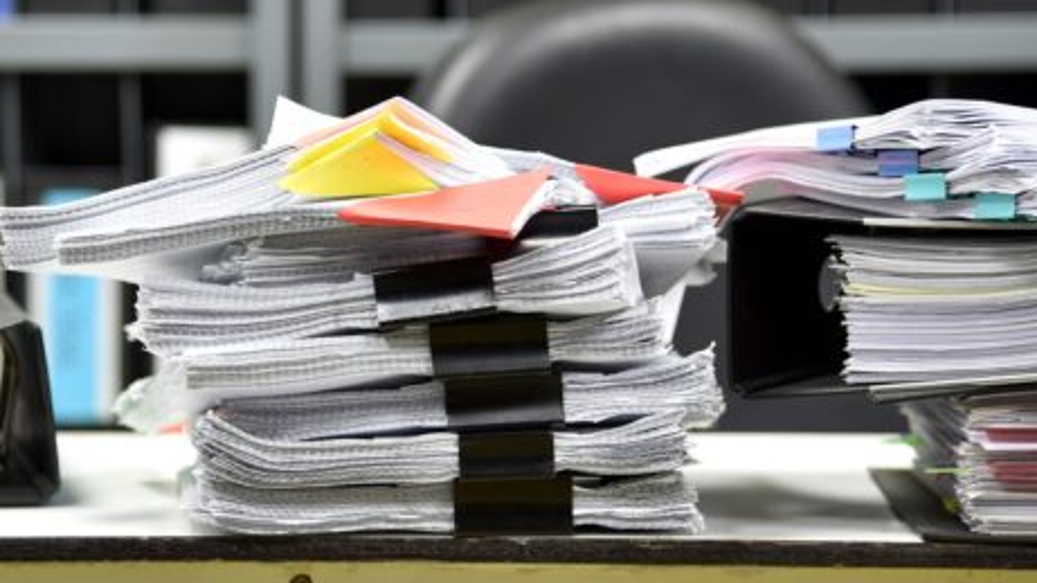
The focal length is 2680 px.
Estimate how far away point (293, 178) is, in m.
1.112
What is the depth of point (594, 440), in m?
1.110
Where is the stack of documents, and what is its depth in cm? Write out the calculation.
Pixel: (406, 329)
Endpoints: (7, 255), (716, 390)
Size in pixels = sqrt((716 - 7)^2 + (390 - 255)^2) = 722 px
Real size: about 30.0 cm
Depth = focal length * real size / size in pixels = 2680 * 30.0 / 722 = 111.4 cm
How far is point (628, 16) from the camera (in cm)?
162.9
